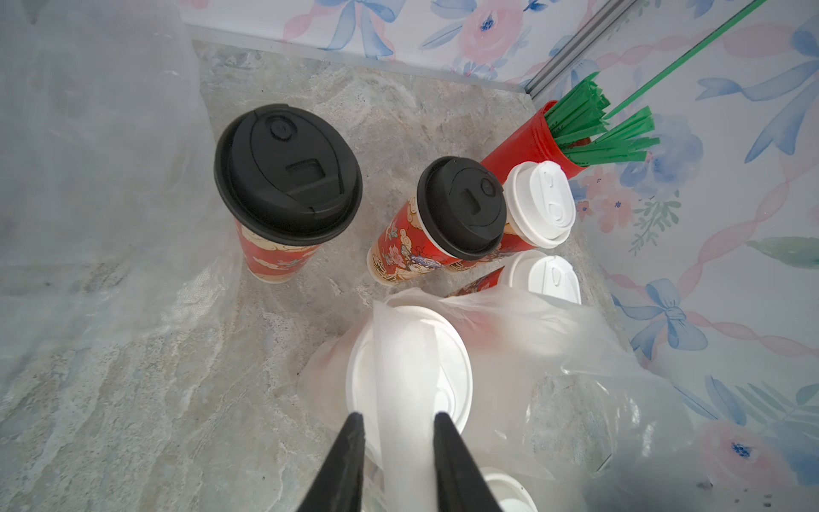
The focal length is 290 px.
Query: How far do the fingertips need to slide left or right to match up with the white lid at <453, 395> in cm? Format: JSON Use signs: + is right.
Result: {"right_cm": 3.2}
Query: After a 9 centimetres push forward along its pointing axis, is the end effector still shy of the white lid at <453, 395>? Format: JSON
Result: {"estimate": false}
